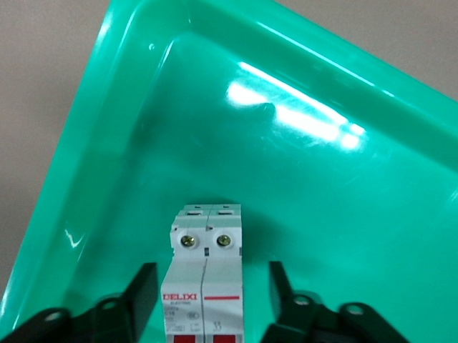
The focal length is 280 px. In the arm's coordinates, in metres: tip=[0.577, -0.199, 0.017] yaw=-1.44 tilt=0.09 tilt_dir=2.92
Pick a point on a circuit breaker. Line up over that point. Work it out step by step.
Circuit breaker: at (206, 274)
Going straight down, the gripper lands at: (212, 273)
Offset right in the image ~ 0.000 m
Offset up in the image ~ 0.019 m
Image right, in the arm's axes = (cos(yaw), sin(yaw)) = (cos(-1.44), sin(-1.44)) = (0.130, -0.991)
Image up, in the arm's axes = (-sin(yaw), cos(yaw)) = (0.991, 0.130)
Move = offset right * image right + offset up * image up = 0.000 * (0.130, -0.991) + 0.019 * (0.991, 0.130) = (0.019, 0.002) m
Target = tip + move = (0.577, -0.199) + (0.019, 0.002) = (0.596, -0.197) m
Distance to move = sqrt(0.019**2 + 0.002**2) = 0.019 m
Already lined up (within 0.02 m)? 0.019 < 0.02, so yes
